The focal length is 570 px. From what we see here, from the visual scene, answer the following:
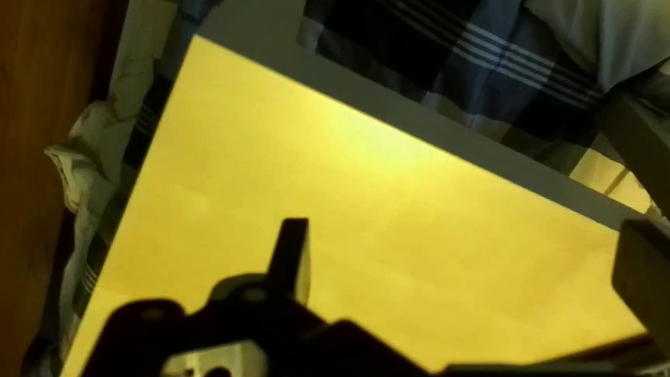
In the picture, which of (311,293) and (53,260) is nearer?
(311,293)

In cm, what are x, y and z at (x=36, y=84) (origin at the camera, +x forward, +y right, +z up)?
(123.0, -63.7, 22.2)

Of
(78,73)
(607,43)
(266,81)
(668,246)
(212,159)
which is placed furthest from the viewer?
(78,73)

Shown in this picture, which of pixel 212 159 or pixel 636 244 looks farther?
pixel 212 159

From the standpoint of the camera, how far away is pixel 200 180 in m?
0.330

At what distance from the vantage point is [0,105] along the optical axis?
1263 millimetres

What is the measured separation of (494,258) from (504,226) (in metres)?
0.027

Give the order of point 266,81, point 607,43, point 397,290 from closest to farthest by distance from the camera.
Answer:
point 266,81 → point 397,290 → point 607,43

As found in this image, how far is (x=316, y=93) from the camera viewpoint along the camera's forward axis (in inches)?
11.67

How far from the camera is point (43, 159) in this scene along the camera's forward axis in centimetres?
133.9

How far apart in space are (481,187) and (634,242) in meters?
0.185

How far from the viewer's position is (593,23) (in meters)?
0.647

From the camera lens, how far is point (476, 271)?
37.0cm

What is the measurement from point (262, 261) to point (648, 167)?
0.483 metres

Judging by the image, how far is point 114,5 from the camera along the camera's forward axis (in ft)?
3.693

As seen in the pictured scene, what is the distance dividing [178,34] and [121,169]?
218 millimetres

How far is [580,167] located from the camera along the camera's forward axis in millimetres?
774

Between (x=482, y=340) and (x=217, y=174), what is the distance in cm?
22.5

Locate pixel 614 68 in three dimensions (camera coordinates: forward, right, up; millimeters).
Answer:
(686, 342, 147)

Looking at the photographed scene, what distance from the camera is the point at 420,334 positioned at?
1.339 ft

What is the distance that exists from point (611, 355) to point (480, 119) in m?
0.352

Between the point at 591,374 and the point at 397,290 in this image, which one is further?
the point at 397,290

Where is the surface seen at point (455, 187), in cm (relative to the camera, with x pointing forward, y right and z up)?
(33.1, 7.0, 0.1)
